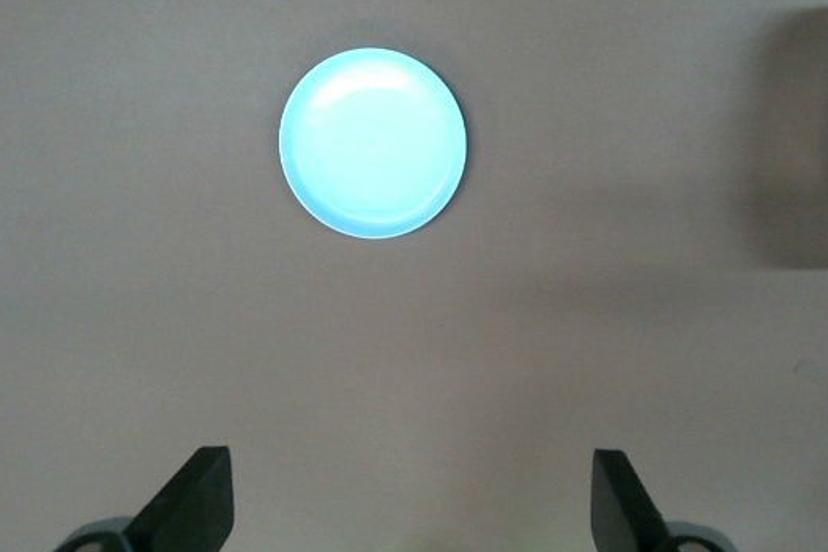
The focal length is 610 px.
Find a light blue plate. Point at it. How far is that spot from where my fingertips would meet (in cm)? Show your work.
Where the fingertips would meet: at (411, 484), depth: about 16.4 cm
Light blue plate: at (372, 131), depth: about 60.9 cm
Forward = object depth - fingertip depth = 60.9 - 16.4 = 44.5 cm
Right of the fingertips: about -6.6 cm
Down from the fingertips: about -18.3 cm
Straight-line distance = sqrt(forward^2 + right^2 + down^2) = sqrt(44.5^2 + (-6.6)^2 + (-18.3)^2) = 48.6 cm
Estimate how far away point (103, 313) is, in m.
0.672
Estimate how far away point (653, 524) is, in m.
0.116
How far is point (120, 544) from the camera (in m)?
0.107
